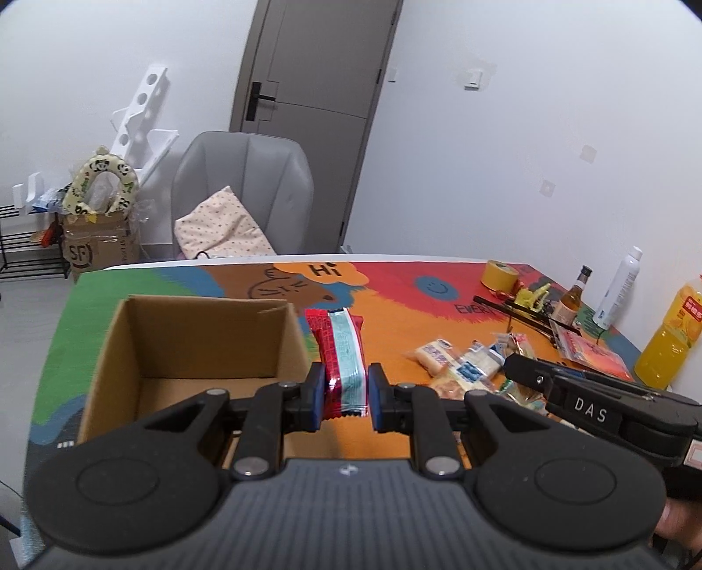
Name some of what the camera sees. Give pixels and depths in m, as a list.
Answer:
- open cardboard box (193, 333): 0.277 m
- grey chair (246, 193): 1.049 m

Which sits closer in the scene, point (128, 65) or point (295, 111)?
point (128, 65)

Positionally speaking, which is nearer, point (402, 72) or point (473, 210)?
point (473, 210)

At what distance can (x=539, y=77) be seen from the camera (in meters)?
0.85

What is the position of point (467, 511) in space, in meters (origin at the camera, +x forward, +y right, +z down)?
(0.045, 0.021, 0.038)

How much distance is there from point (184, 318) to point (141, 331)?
4.7 cm

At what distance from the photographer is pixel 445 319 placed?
53.7 cm

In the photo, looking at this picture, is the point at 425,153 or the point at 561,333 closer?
the point at 561,333

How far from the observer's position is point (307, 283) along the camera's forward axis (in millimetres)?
538

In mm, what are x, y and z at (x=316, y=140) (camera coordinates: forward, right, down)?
(1862, -194, -952)

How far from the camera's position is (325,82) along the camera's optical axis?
1.67m

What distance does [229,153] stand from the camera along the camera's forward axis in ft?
3.21

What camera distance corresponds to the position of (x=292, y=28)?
1.39 m

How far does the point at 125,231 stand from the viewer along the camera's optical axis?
1360 millimetres

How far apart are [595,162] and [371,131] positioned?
149.3 centimetres

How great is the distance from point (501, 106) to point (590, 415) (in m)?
1.33

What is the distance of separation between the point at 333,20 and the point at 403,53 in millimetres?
474

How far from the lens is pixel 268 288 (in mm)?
498
